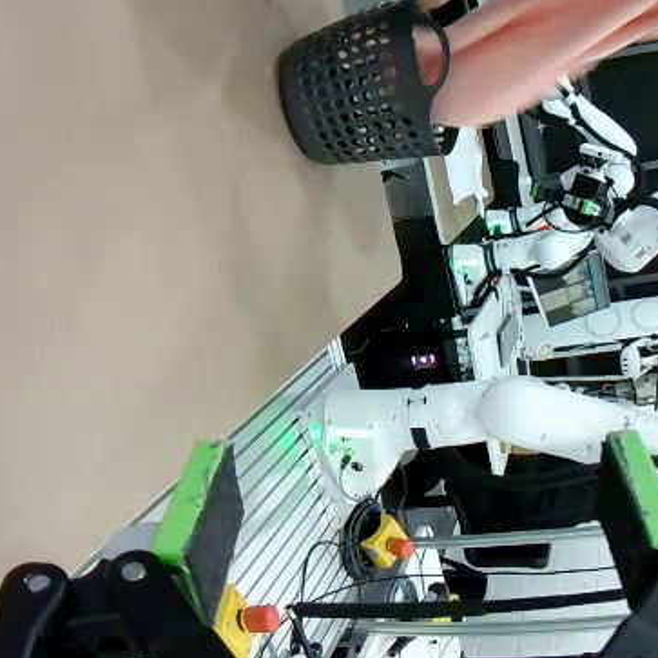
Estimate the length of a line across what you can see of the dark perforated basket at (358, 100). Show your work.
Actual size: about 20.2 cm
Edge pixels: (359, 13), (371, 159)
Size in the image = sqrt((371 - 359)^2 + (159 - 13)^2) = 146 px
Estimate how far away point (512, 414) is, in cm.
100.8
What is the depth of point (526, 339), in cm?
314.9
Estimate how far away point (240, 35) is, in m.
0.778
